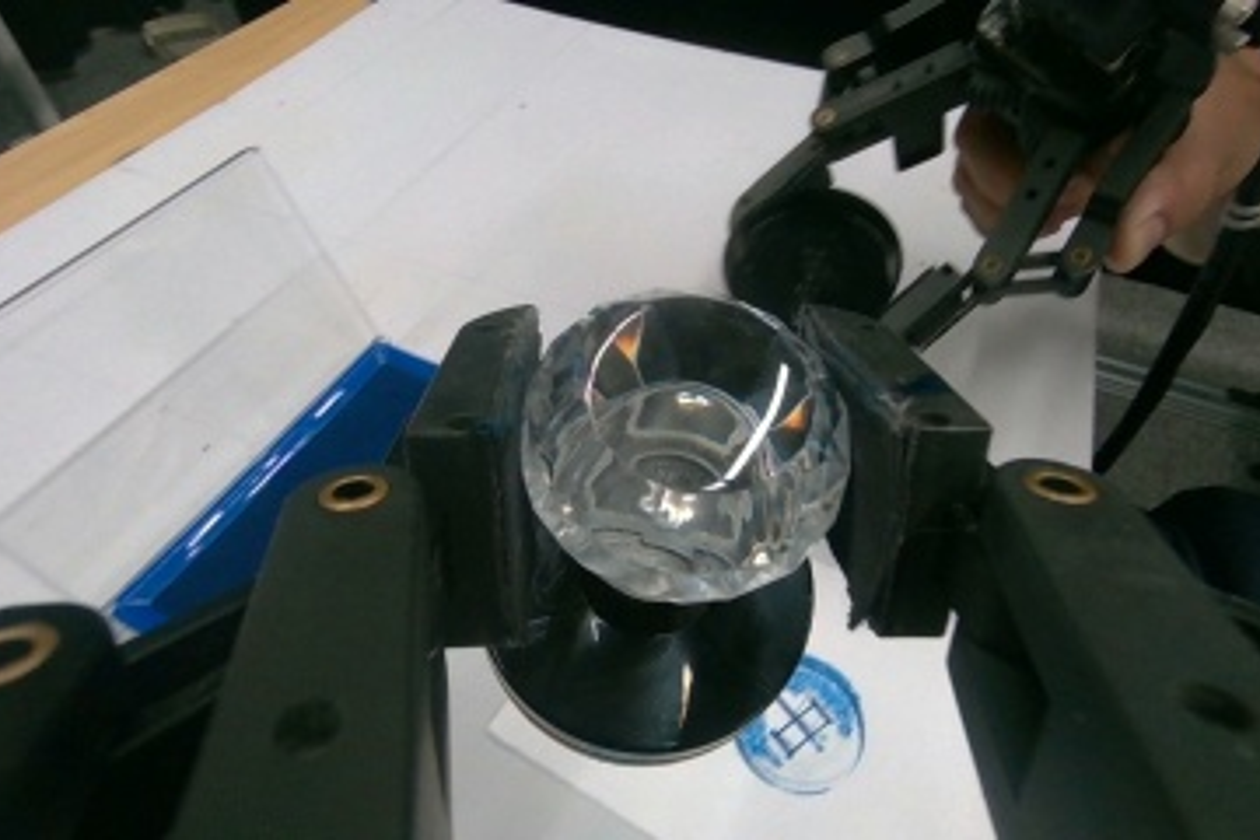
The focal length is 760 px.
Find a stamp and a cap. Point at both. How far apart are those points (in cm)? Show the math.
Stamp: pixel (803, 729), depth ≈ 22.7 cm
Cap: pixel (810, 250), depth ≈ 23.8 cm
Offset in the image plane ≈ 14.6 cm
Depth offset = 23.8 - 22.7 = 1.1 cm
Distance = √(offset in the image plane² + depth offset²) = √(14.6² + 1.1²) = 14.6 cm
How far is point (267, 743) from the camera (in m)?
0.050
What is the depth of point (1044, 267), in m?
0.221
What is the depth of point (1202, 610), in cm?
6.1
